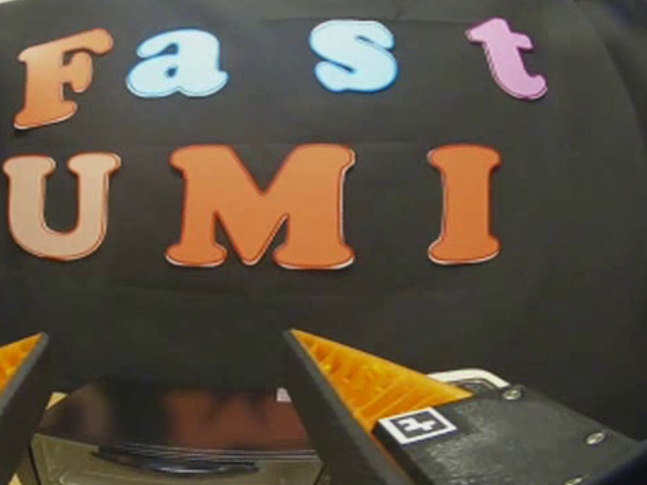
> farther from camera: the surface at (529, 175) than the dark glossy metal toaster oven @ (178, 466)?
yep
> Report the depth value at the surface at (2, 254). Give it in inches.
Approximately 35.5 in.
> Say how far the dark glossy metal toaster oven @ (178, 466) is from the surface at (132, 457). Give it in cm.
Around 5.6 cm, point to point.
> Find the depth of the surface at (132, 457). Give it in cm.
Looks like 42.6 cm.
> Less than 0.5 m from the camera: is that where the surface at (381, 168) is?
nope
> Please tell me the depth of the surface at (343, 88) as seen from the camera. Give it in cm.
I'd say 88.3 cm.
